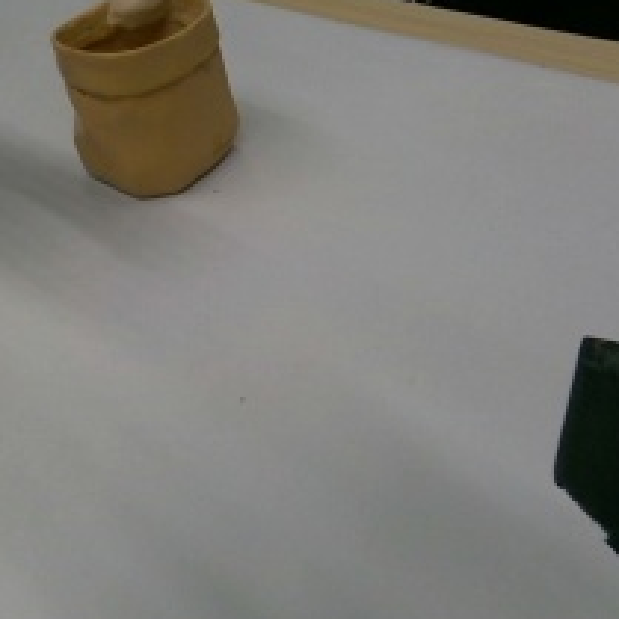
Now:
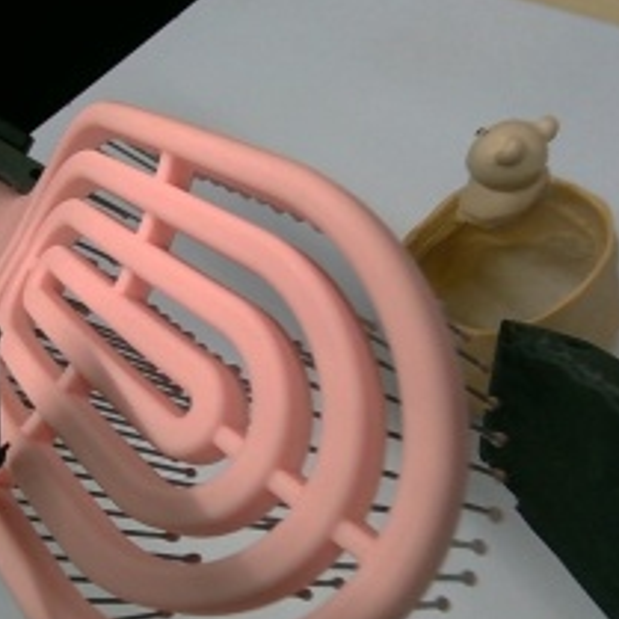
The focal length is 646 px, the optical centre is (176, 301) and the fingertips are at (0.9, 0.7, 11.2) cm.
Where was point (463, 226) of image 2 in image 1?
[115, 31]
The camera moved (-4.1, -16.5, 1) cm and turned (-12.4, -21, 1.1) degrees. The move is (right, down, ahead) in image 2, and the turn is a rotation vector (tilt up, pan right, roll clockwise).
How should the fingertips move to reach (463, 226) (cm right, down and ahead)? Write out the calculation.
Match in image 1: (115, 31)
Lens distortion: small
Corrected for the turn = (115, 31) rotated by (12.4, 21, -1.1) degrees = (358, -168)
Disparity in y = -168 - 226 = -394 px
Pixels from centre = -168 - 301 = -469 px
Depth = (focal length * move down - pixels from centre * move ahead) / disparity = (646 * (-16.5) - (-469) * 1) / (-394) = (-10659 - (-469)) / (-394) = -10190 / (-394) = 25.9 cm
Right of the camera = (x - centre x) * depth / focal length = (463 - 176) * 25.9 / 646 = 11.5 cm
Down from the camera = (y - centre y) * depth / focal length = (226 - 301) * 25.9 / 646 = -3.0 cm
From the fingertips = (right, down, depth) - fingertips = (11.5, -3.0, 25.9) - (0.9, 0.7, 11.2) = (10.6, -3.7, 14.7) cm
Between the fingers? no
